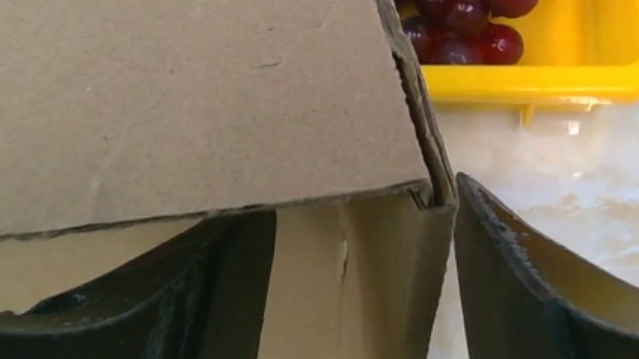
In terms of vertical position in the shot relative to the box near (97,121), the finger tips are further down.
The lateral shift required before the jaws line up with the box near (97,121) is 4.2cm to the left.
